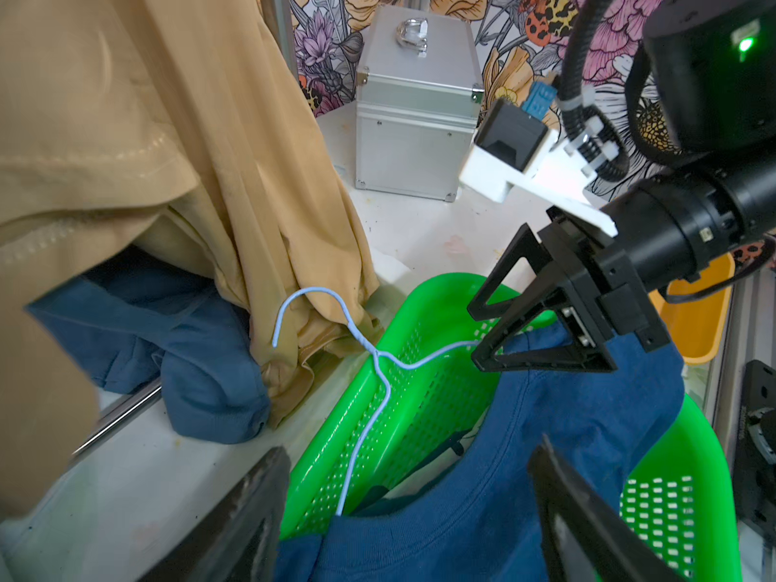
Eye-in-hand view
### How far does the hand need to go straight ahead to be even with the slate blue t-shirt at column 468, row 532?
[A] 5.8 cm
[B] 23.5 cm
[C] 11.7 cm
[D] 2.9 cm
[A] 5.8 cm

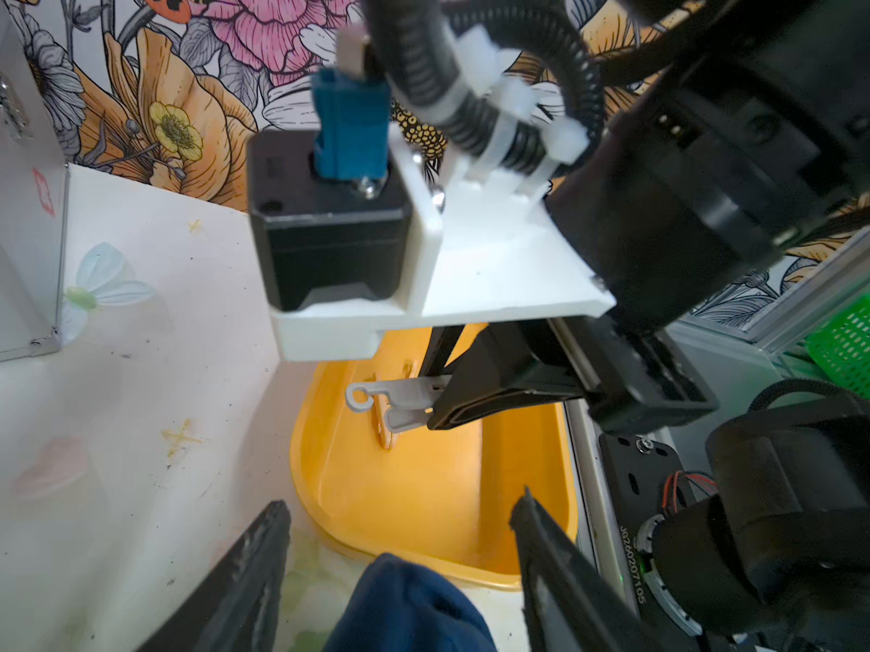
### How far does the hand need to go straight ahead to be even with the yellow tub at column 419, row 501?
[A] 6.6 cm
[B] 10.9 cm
[B] 10.9 cm

